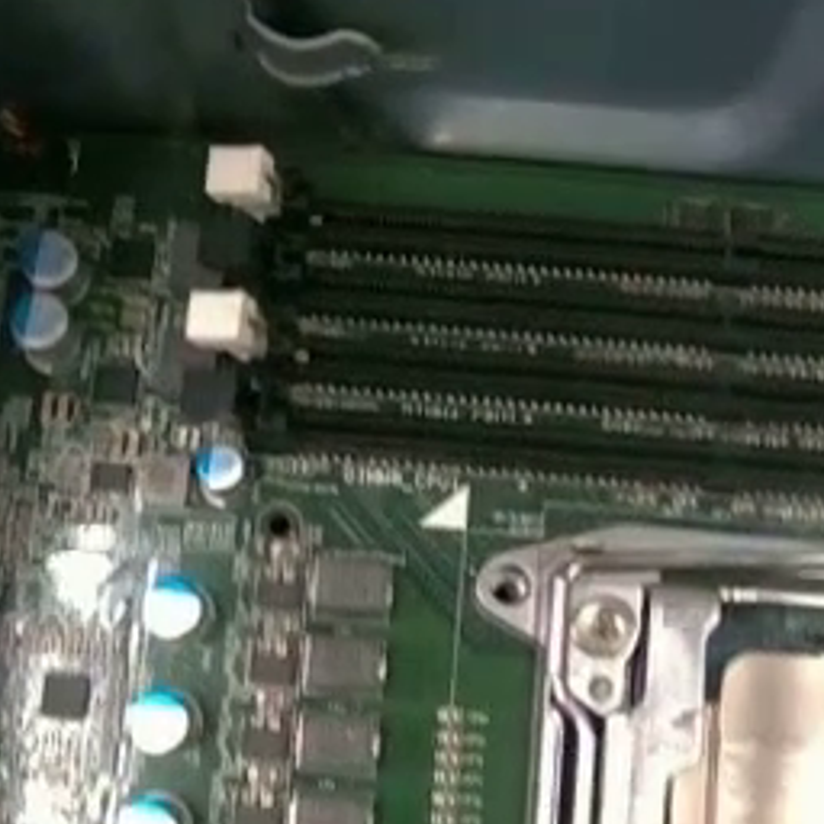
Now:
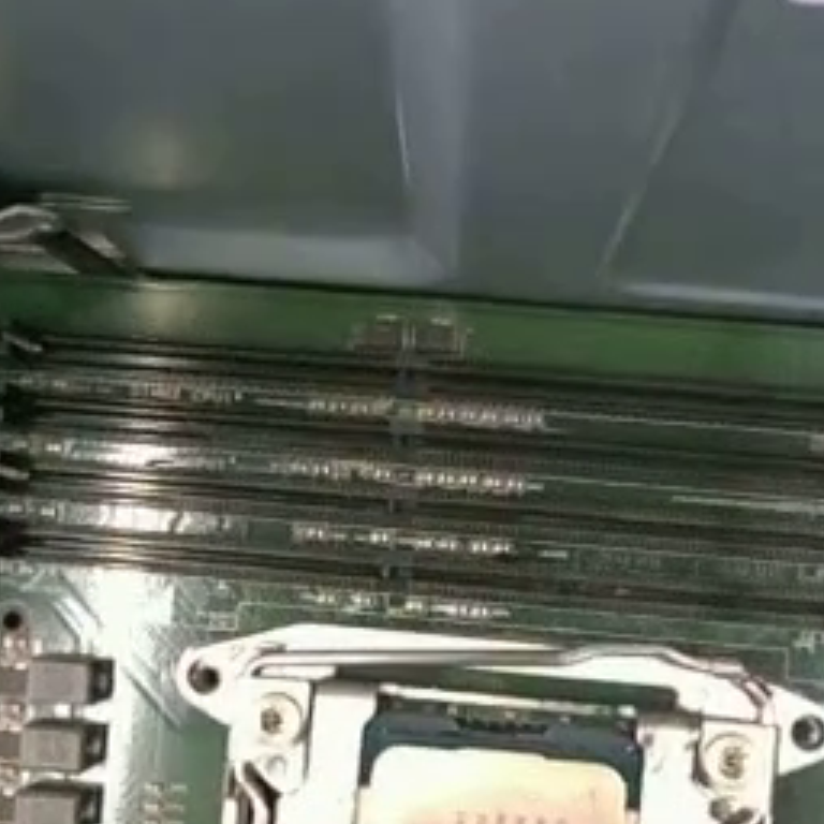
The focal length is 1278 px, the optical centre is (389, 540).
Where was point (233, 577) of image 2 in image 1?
[535, 476]
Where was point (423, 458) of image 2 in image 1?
[747, 344]
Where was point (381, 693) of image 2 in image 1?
[723, 597]
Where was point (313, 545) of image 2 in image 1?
[629, 439]
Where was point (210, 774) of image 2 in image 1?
[515, 699]
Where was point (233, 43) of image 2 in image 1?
out of view
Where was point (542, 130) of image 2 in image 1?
out of view
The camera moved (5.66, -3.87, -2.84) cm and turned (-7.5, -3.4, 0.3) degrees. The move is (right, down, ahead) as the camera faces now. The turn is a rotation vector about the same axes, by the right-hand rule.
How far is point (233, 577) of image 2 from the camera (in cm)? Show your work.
Same point in image 1: (535, 476)
Lens distortion: small
Without the rotation = (535, 476) rotated by (7.5, 3.4, -0.3) degrees = (615, 304)
Shift in x = 615 - 233 = 382 px
Pixels from centre = 615 - 389 = 226 px
Depth = (focal length × move right - pixels from centre × move ahead) / shift = (1278 × 5.66 - 226 × (-2.84)) / 382 = (7233.48 - (-641.84)) / 382 = 7875.32 / 382 = 20.6 cm
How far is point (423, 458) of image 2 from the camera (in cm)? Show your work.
Same point in image 1: (747, 344)
Lens distortion: small
Without the rotation = (747, 344) rotated by (7.5, 3.4, -0.3) degrees = (841, 160)
Shift in x = 841 - 423 = 418 px
Pixels from centre = 841 - 389 = 452 px
Depth = (focal length × move right - pixels from centre × move ahead) / shift = (1278 × 5.66 - 452 × (-2.84)) / 418 = (7233.48 - (-1283.68)) / 418 = 8517.16 / 418 = 20.4 cm
